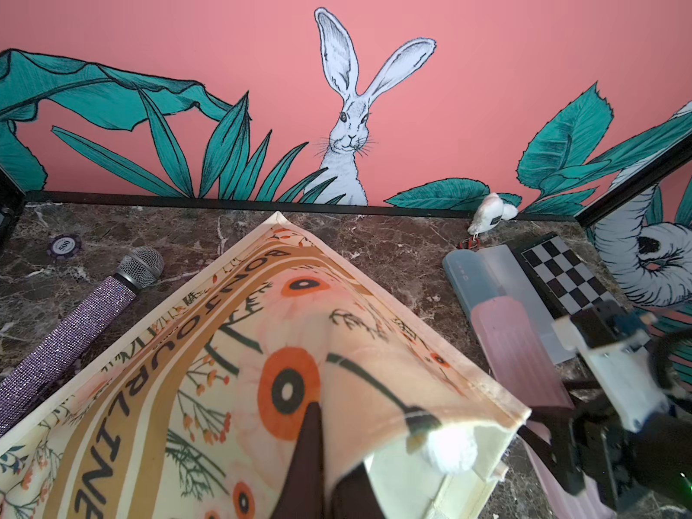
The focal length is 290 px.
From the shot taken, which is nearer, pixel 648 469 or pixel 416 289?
pixel 648 469

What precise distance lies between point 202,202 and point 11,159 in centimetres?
26.8

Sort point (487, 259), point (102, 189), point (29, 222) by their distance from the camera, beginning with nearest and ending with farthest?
point (29, 222) < point (102, 189) < point (487, 259)

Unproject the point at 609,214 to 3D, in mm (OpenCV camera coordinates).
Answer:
(635, -104, 751)

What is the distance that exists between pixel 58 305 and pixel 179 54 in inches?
13.57

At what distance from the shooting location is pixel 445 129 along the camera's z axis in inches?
19.81

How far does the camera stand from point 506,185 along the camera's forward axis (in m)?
0.65

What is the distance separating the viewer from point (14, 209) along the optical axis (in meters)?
0.43

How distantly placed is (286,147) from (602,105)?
1.784 ft

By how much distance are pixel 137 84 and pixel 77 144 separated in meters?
0.14

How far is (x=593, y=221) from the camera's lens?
2.520 feet

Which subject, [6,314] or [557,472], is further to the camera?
[6,314]

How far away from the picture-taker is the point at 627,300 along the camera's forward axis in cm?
65.6

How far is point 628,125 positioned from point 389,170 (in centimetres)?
44.7

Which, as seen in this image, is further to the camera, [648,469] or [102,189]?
[102,189]

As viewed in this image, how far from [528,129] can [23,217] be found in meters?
0.83

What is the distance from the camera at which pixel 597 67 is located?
462mm

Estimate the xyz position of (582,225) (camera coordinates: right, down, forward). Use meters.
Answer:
(0.601, -0.082, 0.787)

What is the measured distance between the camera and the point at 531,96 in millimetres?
482

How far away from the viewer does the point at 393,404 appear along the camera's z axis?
0.271 feet

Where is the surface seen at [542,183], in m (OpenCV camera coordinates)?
(0.429, -0.157, 0.669)

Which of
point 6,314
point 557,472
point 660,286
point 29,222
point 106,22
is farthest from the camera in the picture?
point 660,286

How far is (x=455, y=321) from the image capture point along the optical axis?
1.698 ft
